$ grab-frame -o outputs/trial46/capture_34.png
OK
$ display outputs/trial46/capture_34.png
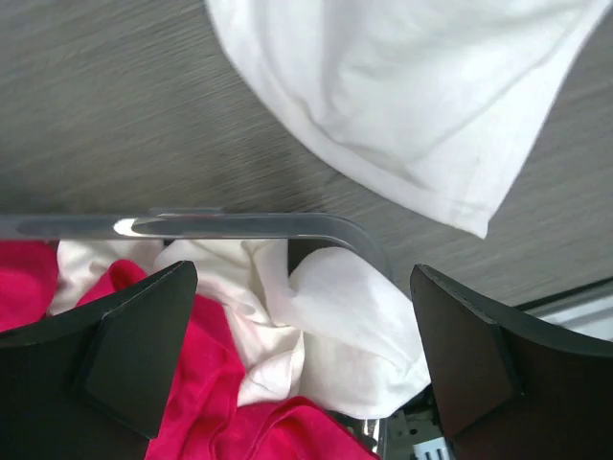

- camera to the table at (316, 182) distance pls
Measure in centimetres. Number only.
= 27.9
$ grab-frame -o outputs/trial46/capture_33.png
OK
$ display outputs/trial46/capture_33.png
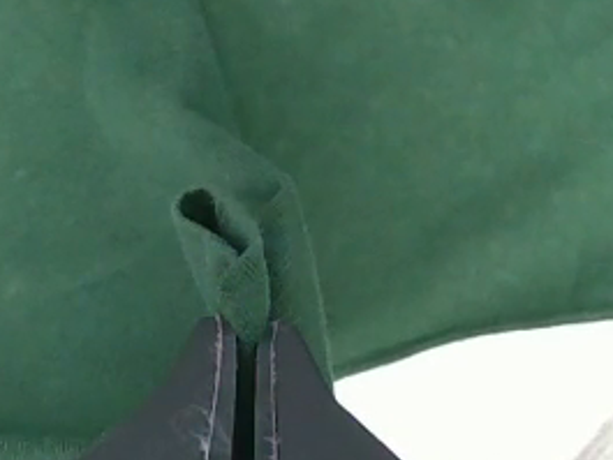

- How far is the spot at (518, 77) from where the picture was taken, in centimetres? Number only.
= 21.9
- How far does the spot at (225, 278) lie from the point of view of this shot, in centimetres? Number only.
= 14.8
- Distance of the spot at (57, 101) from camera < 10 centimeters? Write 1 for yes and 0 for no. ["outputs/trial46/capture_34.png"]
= 0
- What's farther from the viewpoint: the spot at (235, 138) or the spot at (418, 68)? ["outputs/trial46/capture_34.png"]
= spot at (235, 138)
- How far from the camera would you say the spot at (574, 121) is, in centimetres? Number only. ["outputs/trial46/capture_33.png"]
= 21.9
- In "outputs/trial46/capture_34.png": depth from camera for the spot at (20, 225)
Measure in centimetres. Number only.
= 20.5
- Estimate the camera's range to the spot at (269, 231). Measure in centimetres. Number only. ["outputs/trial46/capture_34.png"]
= 25.8
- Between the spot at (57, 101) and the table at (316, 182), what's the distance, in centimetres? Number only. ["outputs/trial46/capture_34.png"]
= 19.0
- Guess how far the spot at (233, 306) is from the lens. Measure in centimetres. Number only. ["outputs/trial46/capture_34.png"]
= 24.9
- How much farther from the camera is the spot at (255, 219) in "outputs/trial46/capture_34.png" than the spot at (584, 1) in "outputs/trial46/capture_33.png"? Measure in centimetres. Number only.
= 5.0
